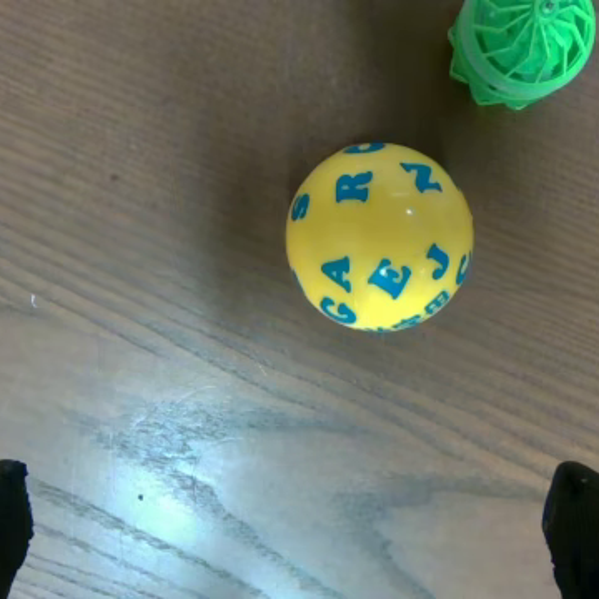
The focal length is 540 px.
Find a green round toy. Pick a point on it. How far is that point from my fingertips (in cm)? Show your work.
Where the fingertips would meet: pixel (275, 491), depth: about 9.5 cm
Green round toy: pixel (521, 40), depth: about 20.0 cm
Forward = object depth - fingertip depth = 20.0 - 9.5 = 10.5 cm
Right of the fingertips: about 9.1 cm
Down from the fingertips: about -13.1 cm
Straight-line distance = sqrt(forward^2 + right^2 + down^2) = sqrt(10.5^2 + 9.1^2 + (-13.1)^2) = 19.1 cm
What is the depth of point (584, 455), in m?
0.232
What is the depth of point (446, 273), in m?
0.172
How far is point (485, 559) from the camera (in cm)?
23.3
